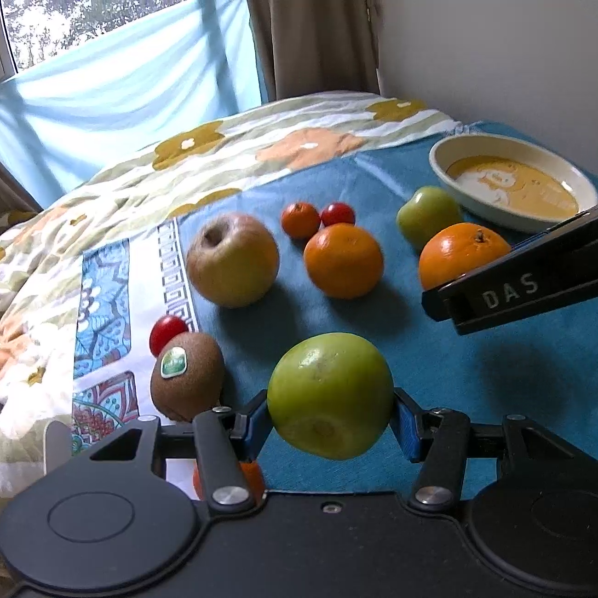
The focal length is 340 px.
Toward the green fruit located at <331, 389>, how far does the bowl located at <508, 181> need to go in each camera direction: left/right, up/down, forward/back? left by 20.7 cm / down by 18.6 cm / back by 22.5 cm
From the camera's view, does the kiwi sit to the right or to the left of the green fruit located at <331, 389>? left
Toward which side of the frame must the orange located at <344, 262> be moved to get to the kiwi? Say left or right. left
Looking at the green fruit located at <331, 389>, would the orange located at <344, 262> have to come closer to the camera or go farther from it to end up there? closer
In the image, to move the orange located at <344, 262> to the kiwi, is the direction down or up? down
Is the width of the green fruit located at <331, 389> greater than 2 cm? yes
If the green fruit located at <331, 389> were pushed to the kiwi, would it move closer to the viewer or farther from the viewer? farther
